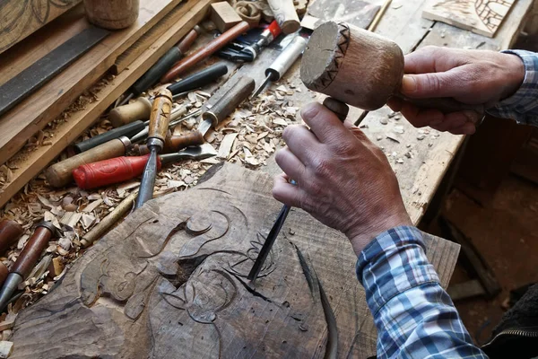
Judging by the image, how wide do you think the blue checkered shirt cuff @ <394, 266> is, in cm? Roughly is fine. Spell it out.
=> ten centimetres
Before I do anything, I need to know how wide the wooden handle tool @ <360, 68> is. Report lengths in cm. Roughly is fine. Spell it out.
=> nine centimetres
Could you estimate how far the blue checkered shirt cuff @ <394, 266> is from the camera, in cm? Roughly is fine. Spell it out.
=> ninety-one centimetres
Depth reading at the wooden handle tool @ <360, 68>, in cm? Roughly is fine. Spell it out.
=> eighty-nine centimetres
